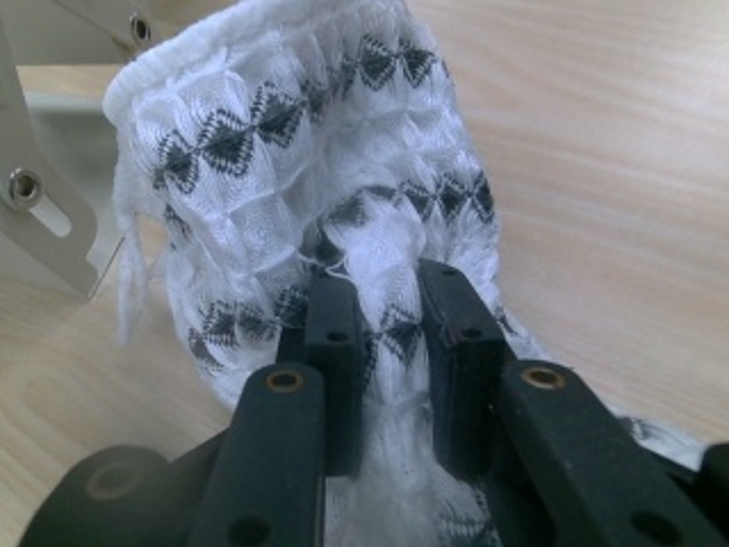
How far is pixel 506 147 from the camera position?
0.180 metres

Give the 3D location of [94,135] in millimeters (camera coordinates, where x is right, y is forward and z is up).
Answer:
(-111, 197, 57)

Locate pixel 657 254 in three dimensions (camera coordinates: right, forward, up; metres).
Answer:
(0.090, 0.157, 0.006)

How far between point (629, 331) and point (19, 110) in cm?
17.5

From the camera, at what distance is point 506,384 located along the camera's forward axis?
2.80 inches

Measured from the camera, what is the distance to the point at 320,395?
0.221ft

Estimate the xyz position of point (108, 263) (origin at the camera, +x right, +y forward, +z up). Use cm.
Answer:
(-9.0, 16.8, 0.4)

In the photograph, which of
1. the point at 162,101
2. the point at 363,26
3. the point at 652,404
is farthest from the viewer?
the point at 652,404

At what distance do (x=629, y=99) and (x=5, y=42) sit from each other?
0.197m

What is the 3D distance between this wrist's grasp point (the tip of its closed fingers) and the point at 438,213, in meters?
0.027

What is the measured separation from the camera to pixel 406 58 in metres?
0.117

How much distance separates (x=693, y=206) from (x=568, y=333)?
63mm

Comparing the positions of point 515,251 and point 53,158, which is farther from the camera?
point 53,158

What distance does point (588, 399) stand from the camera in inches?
2.63

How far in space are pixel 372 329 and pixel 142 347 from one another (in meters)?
0.095

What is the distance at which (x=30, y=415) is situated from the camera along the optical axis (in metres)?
0.144

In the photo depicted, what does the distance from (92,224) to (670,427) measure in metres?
0.179

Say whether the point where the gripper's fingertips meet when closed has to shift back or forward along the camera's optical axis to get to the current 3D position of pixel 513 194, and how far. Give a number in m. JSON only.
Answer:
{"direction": "forward", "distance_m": 0.058}

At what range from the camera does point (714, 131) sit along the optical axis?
0.177 metres

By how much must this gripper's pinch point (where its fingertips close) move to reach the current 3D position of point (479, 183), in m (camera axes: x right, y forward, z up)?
(0.026, 0.015, 0.029)

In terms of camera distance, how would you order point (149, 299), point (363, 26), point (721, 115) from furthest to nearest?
1. point (721, 115)
2. point (149, 299)
3. point (363, 26)

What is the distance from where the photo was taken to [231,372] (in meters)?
0.102

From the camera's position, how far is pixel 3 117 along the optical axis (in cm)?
11.6

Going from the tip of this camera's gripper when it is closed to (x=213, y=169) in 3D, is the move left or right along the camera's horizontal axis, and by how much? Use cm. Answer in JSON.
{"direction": "left", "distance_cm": 3.0}

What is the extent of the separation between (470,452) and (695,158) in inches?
5.81

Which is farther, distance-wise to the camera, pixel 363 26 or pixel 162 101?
pixel 363 26

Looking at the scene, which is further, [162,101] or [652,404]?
[652,404]
